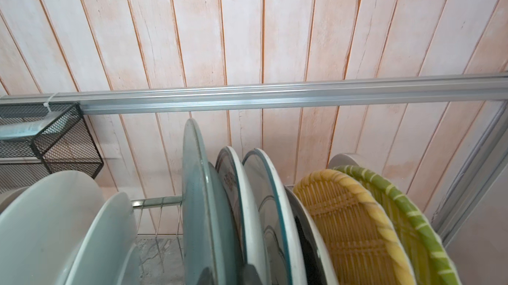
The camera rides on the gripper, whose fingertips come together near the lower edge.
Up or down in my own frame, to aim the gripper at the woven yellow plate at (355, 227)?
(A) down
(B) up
(A)
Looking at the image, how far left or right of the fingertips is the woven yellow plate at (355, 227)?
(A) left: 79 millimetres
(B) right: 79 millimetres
(B)
